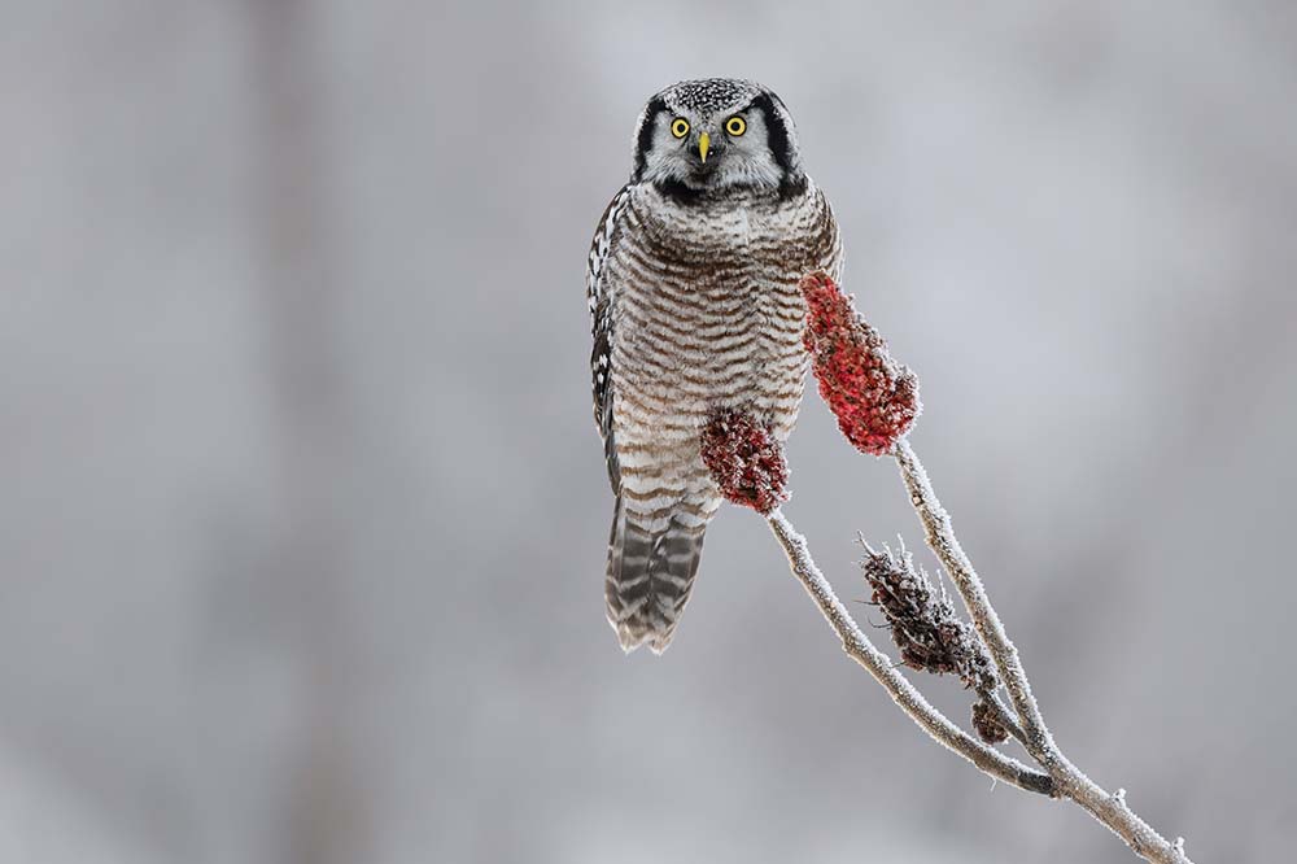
### what is distance between the dark brown seed cluster at <926, 622> and the thin twig at <891, 673>
7 centimetres.

### Do you know how wide the dark brown seed cluster at <926, 622> is?
4 centimetres.

### Can u tell how long the thin twig at <891, 673> is
25 centimetres.

### What size is the dark brown seed cluster at <926, 622> along its longest edge?
11 centimetres.

